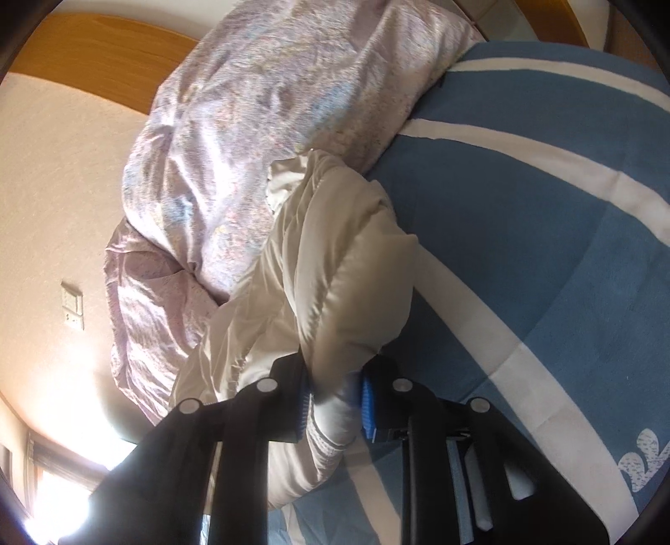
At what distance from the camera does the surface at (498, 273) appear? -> Somewhere near 13.7 centimetres.
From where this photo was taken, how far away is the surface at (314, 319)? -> 9.8 centimetres from the camera.
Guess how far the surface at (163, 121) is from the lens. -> That's 25.3 centimetres.
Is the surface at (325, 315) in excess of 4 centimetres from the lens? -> Yes
